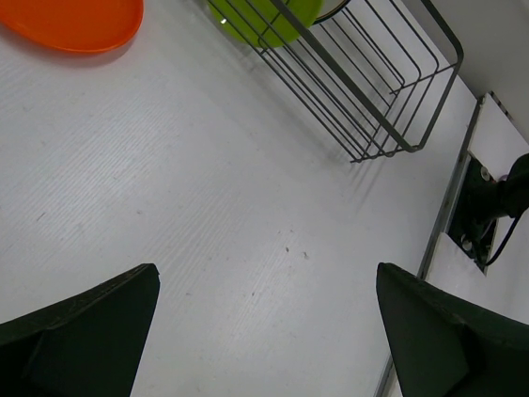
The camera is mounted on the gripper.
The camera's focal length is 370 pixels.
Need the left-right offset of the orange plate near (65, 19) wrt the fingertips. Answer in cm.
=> left by 19.9cm
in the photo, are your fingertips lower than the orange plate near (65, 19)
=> yes
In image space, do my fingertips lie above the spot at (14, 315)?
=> yes
